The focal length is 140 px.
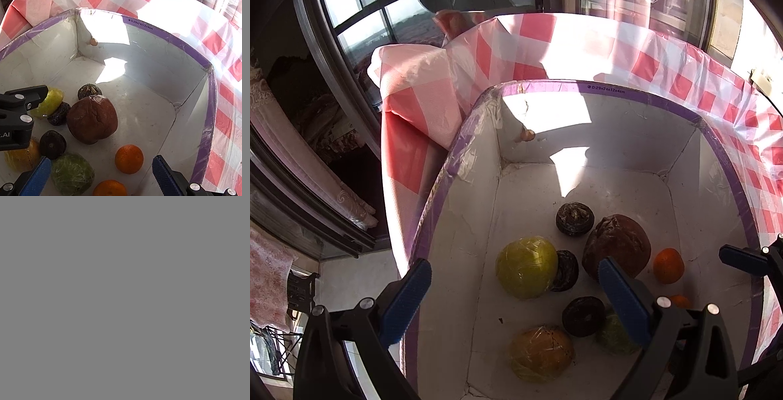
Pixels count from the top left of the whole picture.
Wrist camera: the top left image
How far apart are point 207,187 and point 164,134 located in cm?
12.9

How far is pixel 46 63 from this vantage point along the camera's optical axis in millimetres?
227

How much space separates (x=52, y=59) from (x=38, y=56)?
3.5 centimetres

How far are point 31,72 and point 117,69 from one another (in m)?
0.16

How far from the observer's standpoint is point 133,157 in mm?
166

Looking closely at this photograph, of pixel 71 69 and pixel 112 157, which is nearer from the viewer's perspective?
pixel 112 157

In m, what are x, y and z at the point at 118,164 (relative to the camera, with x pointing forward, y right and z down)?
(0.166, -0.001, 0.084)

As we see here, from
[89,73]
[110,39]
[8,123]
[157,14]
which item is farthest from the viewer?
[157,14]

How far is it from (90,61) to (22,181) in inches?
10.46

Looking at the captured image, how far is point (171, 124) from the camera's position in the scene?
23.1cm

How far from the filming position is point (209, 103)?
130mm

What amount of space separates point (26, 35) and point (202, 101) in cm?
25.3

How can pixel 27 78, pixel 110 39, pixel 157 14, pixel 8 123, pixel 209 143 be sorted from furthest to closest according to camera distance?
pixel 157 14 > pixel 110 39 > pixel 27 78 > pixel 209 143 > pixel 8 123

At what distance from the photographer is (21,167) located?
0.473ft

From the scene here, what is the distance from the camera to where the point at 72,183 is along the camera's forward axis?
0.449 ft

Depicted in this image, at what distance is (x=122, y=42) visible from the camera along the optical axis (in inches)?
9.31

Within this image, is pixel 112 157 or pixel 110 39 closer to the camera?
pixel 112 157

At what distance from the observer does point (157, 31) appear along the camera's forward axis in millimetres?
192

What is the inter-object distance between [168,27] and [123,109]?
26.6 cm

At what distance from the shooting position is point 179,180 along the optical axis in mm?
76

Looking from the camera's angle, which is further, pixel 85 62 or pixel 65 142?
pixel 85 62

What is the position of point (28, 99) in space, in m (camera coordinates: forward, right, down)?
(0.099, -0.075, -0.001)

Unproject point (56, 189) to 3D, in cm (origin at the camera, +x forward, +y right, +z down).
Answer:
(13.8, -8.0, 11.3)
